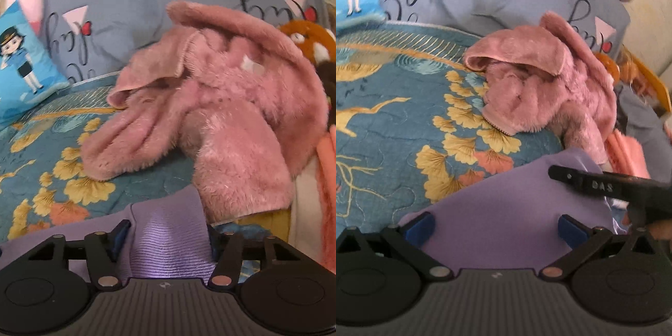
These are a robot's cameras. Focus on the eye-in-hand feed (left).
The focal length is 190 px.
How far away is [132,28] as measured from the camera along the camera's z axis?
403 mm

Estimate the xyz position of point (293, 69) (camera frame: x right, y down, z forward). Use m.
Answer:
(0.149, -0.121, 0.172)

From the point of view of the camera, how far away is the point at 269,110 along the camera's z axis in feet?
0.617

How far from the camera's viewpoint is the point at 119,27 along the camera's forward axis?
403 mm

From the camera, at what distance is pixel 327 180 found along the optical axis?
0.125m

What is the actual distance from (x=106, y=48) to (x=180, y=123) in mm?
420

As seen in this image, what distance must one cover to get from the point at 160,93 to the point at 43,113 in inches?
14.53

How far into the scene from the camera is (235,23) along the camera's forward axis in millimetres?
199

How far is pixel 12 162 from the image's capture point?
0.986ft

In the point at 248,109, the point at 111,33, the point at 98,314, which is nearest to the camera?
the point at 98,314

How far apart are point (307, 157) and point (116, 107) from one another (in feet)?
1.020

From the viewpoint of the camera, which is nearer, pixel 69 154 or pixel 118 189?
pixel 118 189

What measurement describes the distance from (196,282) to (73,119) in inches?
15.72

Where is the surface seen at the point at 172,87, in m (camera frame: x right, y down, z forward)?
(0.007, -0.111, 0.251)

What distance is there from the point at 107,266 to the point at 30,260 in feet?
0.113

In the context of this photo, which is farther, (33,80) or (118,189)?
(33,80)

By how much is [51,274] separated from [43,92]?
0.589m

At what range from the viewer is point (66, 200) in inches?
7.99

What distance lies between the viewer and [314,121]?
16.1 centimetres

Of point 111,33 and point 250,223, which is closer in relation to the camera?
point 250,223

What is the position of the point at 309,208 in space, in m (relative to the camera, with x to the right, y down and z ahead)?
(0.135, 0.036, 0.144)

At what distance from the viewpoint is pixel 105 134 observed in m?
0.228

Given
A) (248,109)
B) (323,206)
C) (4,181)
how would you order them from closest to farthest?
(323,206)
(248,109)
(4,181)
